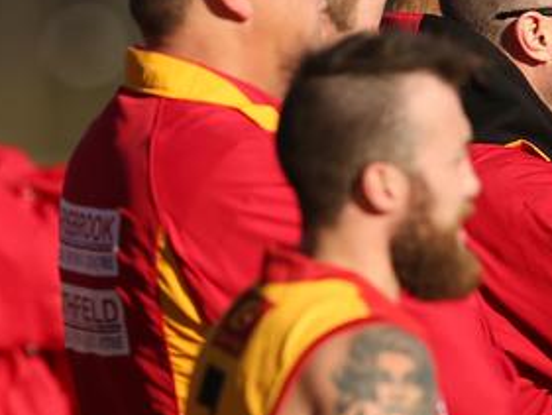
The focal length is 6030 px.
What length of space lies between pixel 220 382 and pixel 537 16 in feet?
7.78

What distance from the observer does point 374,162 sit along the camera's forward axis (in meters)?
8.86

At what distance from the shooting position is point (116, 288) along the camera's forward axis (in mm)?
10564

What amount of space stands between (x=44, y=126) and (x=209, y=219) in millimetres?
52172

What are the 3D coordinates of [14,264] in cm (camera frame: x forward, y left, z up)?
(1421, 62, -13)

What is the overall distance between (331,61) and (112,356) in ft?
5.62

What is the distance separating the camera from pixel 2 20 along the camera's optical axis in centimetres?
6452

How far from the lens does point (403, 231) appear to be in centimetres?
893

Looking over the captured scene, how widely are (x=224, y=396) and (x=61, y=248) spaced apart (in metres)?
2.08

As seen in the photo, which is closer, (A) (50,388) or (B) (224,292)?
(B) (224,292)

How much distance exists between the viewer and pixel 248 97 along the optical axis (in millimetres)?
10571

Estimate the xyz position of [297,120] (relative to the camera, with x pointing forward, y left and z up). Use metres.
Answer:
(8.97, -0.03, 0.13)

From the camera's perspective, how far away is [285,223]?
10.1 meters

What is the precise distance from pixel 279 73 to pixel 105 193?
43cm

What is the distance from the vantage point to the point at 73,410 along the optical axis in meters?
14.7

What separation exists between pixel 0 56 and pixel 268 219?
174 feet

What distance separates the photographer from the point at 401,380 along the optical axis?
28.3 ft

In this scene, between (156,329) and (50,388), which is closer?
(156,329)

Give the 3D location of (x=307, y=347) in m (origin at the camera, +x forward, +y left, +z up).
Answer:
(8.72, -0.05, -0.20)

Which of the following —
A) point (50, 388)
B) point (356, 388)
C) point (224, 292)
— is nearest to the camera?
point (356, 388)

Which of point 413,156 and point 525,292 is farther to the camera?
point 525,292

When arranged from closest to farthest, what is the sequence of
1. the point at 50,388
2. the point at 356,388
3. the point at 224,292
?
the point at 356,388
the point at 224,292
the point at 50,388

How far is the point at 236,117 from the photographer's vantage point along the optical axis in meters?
10.4
